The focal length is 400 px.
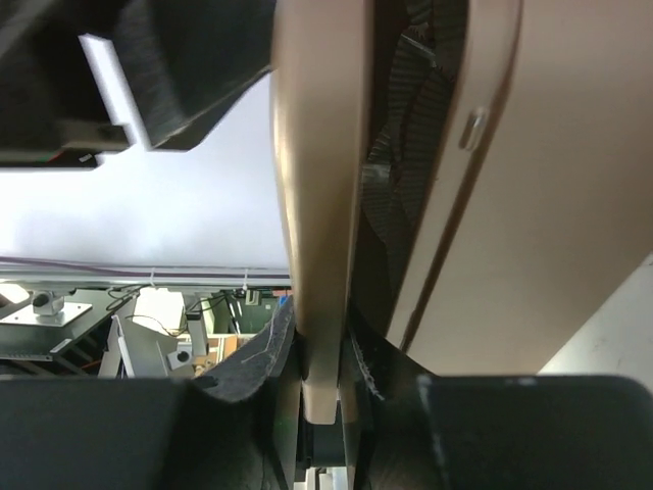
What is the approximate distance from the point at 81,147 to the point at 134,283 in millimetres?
669

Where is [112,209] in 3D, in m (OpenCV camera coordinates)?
(-0.319, -0.055, 0.597)

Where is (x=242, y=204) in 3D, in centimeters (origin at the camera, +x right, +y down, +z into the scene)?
(-12.2, -6.1, 59.4)

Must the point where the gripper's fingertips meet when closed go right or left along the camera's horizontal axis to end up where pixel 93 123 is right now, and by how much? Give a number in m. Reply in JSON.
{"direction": "left", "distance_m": 0.080}

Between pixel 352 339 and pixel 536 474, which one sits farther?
pixel 352 339

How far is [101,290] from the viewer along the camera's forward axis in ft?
2.661

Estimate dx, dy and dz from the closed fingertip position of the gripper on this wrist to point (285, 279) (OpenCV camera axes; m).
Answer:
(-0.071, 0.041, 0.590)

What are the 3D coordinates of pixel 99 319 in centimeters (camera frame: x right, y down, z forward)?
(-44.6, 14.5, 78.3)

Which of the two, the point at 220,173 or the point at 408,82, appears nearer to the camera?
the point at 408,82

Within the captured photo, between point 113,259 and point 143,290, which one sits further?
point 143,290

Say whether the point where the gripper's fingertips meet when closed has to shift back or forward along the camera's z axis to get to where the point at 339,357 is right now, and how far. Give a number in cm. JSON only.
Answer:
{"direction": "back", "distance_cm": 4.1}

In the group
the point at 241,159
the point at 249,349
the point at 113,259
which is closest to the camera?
the point at 249,349

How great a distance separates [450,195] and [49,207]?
0.667 m

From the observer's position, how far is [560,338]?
0.430 feet

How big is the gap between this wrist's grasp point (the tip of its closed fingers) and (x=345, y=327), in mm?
44

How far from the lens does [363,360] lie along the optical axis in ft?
0.274

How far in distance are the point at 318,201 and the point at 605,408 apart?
0.155 ft

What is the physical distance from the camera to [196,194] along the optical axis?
0.572m

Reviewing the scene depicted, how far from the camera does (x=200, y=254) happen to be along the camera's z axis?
70.5cm

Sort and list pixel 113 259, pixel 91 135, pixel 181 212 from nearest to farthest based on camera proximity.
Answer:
1. pixel 91 135
2. pixel 181 212
3. pixel 113 259

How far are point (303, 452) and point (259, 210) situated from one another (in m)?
0.349

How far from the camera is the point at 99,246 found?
0.678 meters

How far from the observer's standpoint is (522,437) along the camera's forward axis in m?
0.030

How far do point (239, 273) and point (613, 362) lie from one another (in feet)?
2.222

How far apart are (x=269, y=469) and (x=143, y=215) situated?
61.3 centimetres

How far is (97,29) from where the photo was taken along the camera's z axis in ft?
0.489

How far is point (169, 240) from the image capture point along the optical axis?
26.26 inches
